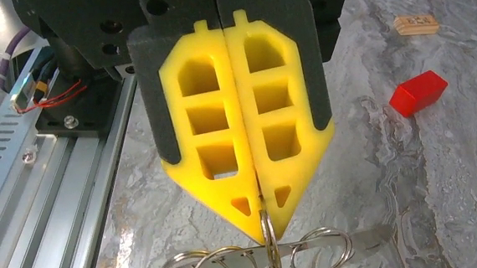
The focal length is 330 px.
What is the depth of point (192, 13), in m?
0.09
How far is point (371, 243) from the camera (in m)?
0.29
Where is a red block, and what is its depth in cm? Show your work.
Pixel: (413, 95)
Edges: (392, 107), (442, 79)
Size in pixels = √((442 - 392)² + (107 - 79)²) = 57 px
Real size ≈ 6.7 cm
Depth = focal length × real size / size in pixels = 330 × 6.7 / 57 = 38.8 cm
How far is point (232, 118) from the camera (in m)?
0.09
